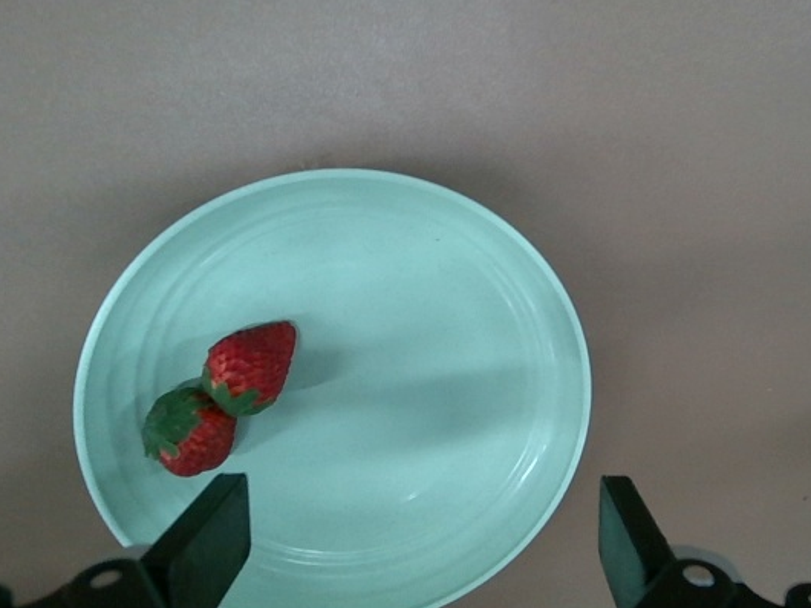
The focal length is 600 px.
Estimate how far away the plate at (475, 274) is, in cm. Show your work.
Actual span ≈ 19.7 cm
Edge pixels: (74, 397), (591, 397)
Span in pixels = 591 − 74 = 517 px
Depth = focal length × actual span ÷ span in pixels = 600 × 19.7 ÷ 517 = 22.9 cm
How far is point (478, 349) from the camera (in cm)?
25.7
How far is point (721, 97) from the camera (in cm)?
26.1
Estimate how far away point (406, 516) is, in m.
0.27
